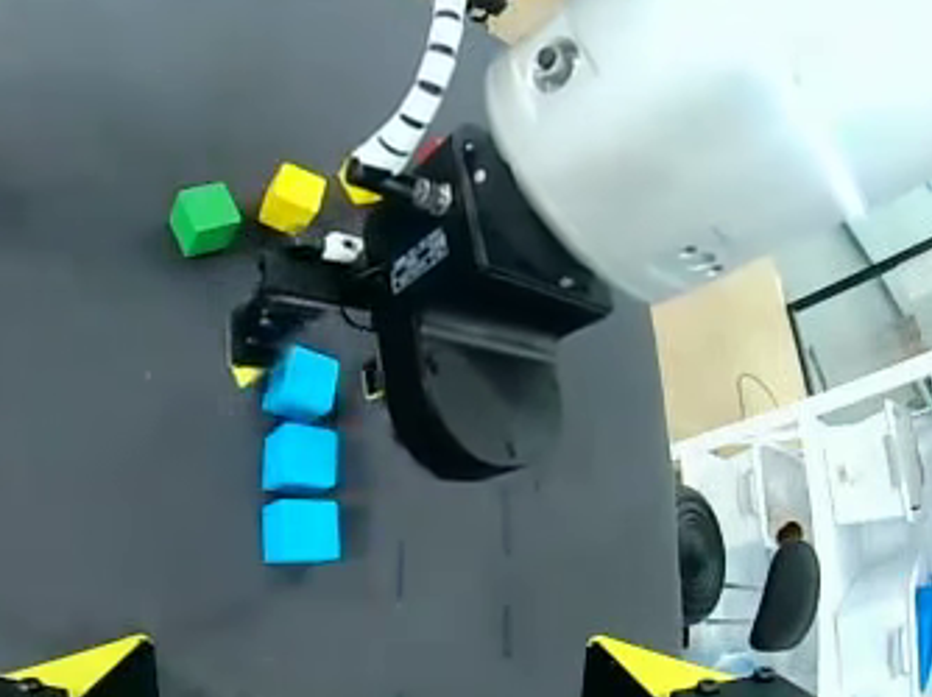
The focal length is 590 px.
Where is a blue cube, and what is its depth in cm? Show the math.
Pixel: (297, 522)
Endpoints: (263, 532), (339, 532)
Apparent size = 339 − 263 = 76 px
Actual size ≈ 3.8 cm
Depth = focal length × actual size / apparent size = 590 × 3.8 / 76 = 29.5 cm
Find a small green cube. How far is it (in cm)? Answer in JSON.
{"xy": [202, 216], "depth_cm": 30.2}
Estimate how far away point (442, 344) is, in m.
0.177
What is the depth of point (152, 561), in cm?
27.3
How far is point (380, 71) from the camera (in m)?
0.461
